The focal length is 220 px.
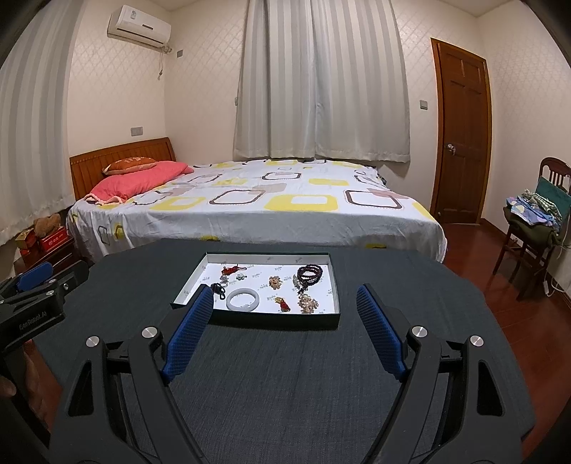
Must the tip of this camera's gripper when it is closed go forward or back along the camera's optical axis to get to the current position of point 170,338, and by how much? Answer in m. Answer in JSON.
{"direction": "back", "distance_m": 0.056}

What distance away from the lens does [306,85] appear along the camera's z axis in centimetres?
164.5

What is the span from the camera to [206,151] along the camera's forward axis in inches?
84.15

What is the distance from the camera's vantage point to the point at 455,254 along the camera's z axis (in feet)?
4.745

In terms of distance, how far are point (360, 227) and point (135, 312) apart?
672 millimetres

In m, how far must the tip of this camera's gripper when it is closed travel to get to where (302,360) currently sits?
0.246

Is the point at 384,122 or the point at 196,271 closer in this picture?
the point at 196,271

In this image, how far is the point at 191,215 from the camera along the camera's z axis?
0.786 metres

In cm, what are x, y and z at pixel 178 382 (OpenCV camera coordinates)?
(-16.9, 23.9, 25.3)

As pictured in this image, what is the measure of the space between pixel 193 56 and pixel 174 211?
2.106 meters

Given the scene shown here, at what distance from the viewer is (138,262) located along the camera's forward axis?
58.5 cm

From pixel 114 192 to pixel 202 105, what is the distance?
1379 mm

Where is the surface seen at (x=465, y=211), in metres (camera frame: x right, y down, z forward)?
(2.050, -0.217, 1.871)

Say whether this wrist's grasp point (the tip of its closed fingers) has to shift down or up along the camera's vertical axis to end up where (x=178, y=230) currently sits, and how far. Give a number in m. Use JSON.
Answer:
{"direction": "up", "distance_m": 0.036}

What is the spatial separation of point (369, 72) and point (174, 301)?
2.158m

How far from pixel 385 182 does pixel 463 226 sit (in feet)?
4.285

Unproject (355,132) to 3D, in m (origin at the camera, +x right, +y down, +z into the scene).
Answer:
(0.622, -0.871, 1.758)

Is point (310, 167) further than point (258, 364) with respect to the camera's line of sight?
Yes

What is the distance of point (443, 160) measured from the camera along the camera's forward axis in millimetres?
1718

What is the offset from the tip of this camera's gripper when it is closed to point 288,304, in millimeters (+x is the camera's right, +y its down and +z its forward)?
(5, 113, 297)

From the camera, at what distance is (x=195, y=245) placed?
0.710m

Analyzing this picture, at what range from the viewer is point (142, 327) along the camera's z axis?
1.148 ft

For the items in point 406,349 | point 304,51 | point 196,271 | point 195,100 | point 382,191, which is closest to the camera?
point 406,349

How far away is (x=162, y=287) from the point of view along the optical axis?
0.480 m

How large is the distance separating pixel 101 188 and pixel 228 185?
0.983 metres

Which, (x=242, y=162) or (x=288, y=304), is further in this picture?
(x=242, y=162)

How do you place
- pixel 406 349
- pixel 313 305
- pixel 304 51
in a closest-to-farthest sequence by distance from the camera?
1. pixel 406 349
2. pixel 313 305
3. pixel 304 51
